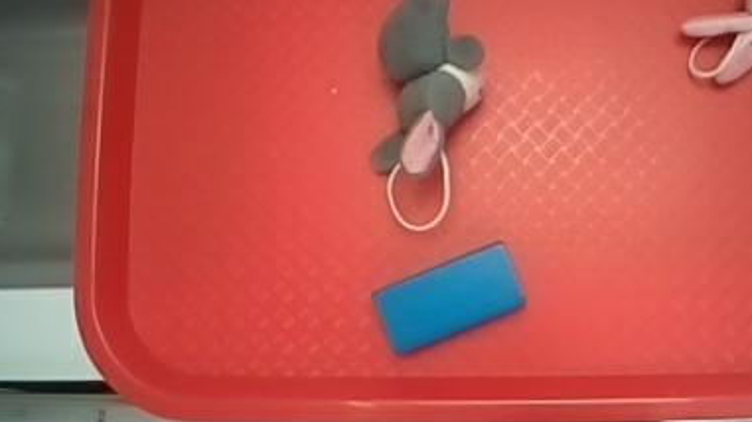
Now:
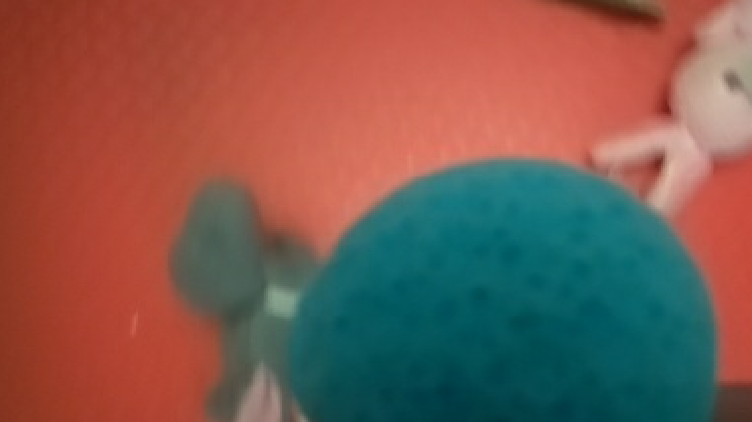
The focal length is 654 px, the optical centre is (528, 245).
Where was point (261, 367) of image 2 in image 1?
[428, 115]
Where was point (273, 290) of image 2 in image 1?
[448, 67]
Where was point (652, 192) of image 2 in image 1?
[723, 60]
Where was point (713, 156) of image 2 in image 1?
out of view
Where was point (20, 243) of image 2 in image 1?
[266, 22]
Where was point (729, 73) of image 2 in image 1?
out of view
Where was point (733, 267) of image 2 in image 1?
out of view
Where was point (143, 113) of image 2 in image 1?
out of view
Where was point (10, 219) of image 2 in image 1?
[262, 5]
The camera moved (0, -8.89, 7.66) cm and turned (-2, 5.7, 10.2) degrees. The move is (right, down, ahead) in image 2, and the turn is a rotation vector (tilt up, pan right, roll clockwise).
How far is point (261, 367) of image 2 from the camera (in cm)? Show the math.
Same point in image 1: (428, 115)
Lens distortion: small
Corrected for the turn = (428, 115) rotated by (2, -5.7, -10.2) degrees = (335, 114)
Shift in y = 114 − 367 = -253 px
Pixels from centre = 114 − 245 = -131 px
Depth = (focal length × move down − pixels from centre × move ahead) / shift = (654 × (-8.89) − (-131) × 7.66) / (-253) = (-5814.06 − (-1003.46)) / (-253) = -4810.6 / (-253) = 19.0 cm
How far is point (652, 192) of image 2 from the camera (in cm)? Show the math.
Same point in image 1: (723, 60)
Lens distortion: small
Corrected for the turn = (723, 60) rotated by (2, -5.7, -10.2) degrees = (619, 14)
Shift in y = 14 − 192 = -178 px
Pixels from centre = 14 − 245 = -231 px
Depth = (focal length × move down − pixels from centre × move ahead) / shift = (654 × (-8.89) − (-231) × 7.66) / (-178) = (-5814.06 − (-1769.46)) / (-178) = -4044.6 / (-178) = 22.7 cm
